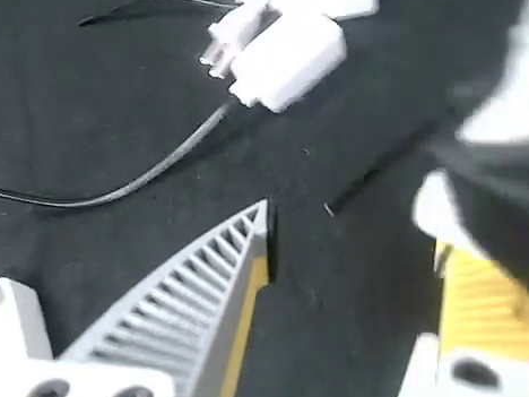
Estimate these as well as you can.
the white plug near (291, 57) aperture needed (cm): 6.2
